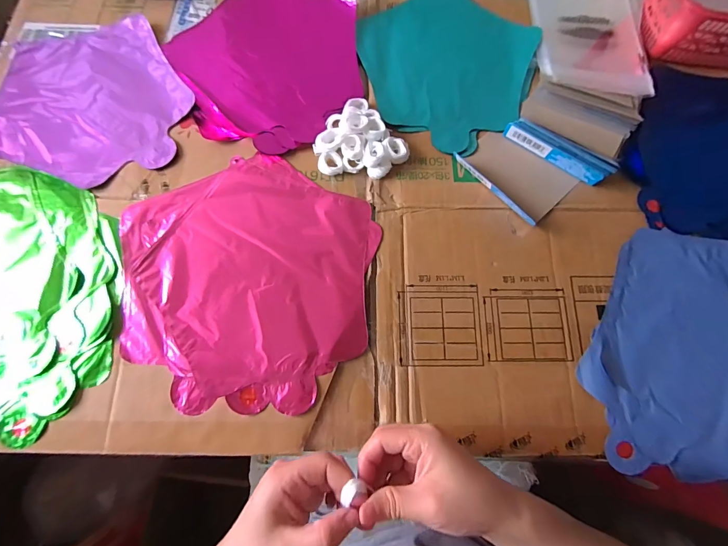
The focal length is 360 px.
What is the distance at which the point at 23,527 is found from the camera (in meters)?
0.96

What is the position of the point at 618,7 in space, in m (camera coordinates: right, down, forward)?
(0.349, -0.364, 0.484)

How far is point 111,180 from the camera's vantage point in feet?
1.30

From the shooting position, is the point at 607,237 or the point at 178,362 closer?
the point at 178,362

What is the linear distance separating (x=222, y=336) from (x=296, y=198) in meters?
0.16

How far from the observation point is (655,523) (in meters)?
0.74

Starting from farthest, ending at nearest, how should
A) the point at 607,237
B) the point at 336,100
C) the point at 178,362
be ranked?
1. the point at 336,100
2. the point at 607,237
3. the point at 178,362

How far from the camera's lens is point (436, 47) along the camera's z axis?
1.509 feet

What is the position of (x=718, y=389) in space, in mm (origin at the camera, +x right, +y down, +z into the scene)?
(354, 116, 362)

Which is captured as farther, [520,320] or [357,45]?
[357,45]

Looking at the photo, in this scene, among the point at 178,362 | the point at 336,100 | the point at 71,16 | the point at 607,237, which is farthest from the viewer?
the point at 71,16

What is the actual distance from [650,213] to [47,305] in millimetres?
647

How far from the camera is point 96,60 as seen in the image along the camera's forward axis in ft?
1.48

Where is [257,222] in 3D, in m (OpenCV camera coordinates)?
(-0.114, -0.054, 0.381)

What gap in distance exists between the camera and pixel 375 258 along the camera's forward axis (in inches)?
14.88

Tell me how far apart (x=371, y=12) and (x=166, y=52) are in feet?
0.90

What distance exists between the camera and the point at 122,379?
1.125 ft

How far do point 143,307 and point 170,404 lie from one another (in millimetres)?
98

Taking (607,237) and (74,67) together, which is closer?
(607,237)

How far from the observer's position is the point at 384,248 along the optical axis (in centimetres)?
38.0

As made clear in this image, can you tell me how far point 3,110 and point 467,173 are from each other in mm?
563

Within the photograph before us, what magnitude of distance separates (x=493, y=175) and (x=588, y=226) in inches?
4.56

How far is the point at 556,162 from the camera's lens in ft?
1.31
